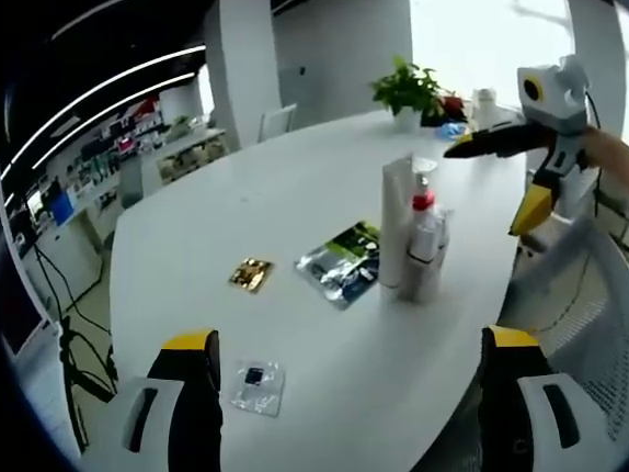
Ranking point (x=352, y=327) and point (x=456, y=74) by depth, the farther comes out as point (x=456, y=74).
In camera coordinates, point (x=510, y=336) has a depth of 65 mm.
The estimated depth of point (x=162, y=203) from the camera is 728 mm.
